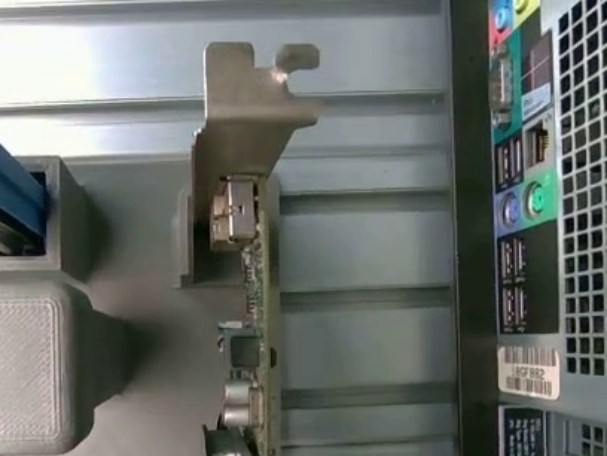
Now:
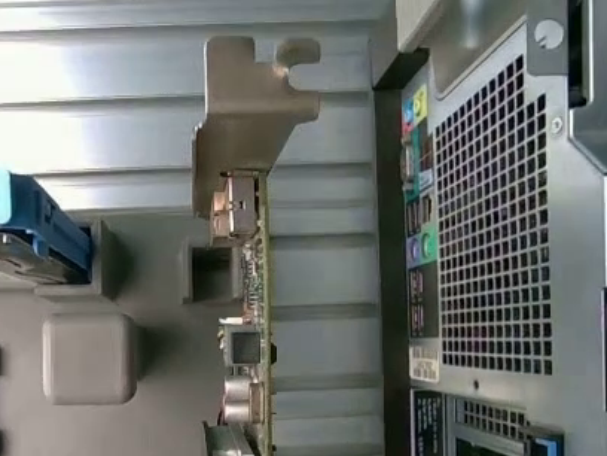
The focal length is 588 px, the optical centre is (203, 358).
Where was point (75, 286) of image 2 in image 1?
[22, 259]
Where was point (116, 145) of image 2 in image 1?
[88, 68]
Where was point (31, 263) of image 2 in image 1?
out of view
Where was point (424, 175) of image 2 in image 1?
[533, 96]
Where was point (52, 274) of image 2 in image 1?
out of view
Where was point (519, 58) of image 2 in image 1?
out of view
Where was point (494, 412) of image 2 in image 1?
out of view
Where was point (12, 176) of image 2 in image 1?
out of view
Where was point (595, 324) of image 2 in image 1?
out of view
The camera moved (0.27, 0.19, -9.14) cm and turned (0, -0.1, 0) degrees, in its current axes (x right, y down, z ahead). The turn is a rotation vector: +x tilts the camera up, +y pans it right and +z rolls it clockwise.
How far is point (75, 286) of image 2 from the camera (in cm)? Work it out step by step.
In image 1: (22, 259)
Lens distortion: small
Corrected for the turn = (22, 259) rotated by (0, 0.1, 0) degrees = (23, 259)
Shift in x = 23 − 75 = -52 px
Pixels from centre = 23 − 203 = -180 px
Depth = (focal length × move right − pixels from centre × move ahead) ÷ shift = (588 × 0.27 − (-180) × (-9.14)) ÷ (-52) = (158.76 − 1645.2) ÷ (-52) = -1486.44 ÷ (-52) = 28.6 cm
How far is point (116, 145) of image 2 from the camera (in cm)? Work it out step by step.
In image 1: (88, 68)
Lens distortion: small
Corrected for the turn = (88, 68) rotated by (0, 0.1, 0) degrees = (89, 68)
Shift in y = 68 − 145 = -77 px
Pixels from centre = 68 − 358 = -290 px
Depth = (focal length × move down − pixels from centre × move ahead) ÷ shift = (588 × 0.19 − (-290) × (-9.14)) ÷ (-77) = (111.72 − 2650.6) ÷ (-77) = -2538.88 ÷ (-77) = 33.0 cm
